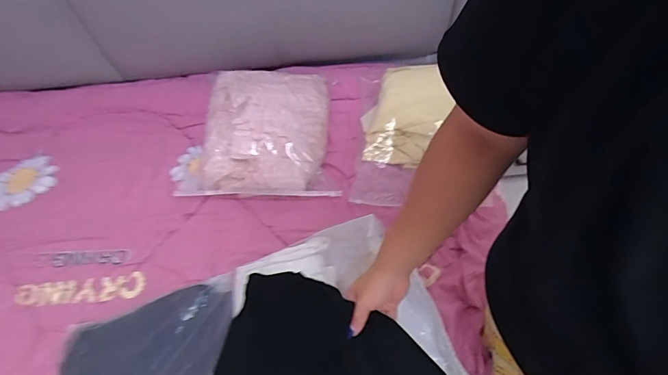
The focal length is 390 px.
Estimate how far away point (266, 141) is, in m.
0.804
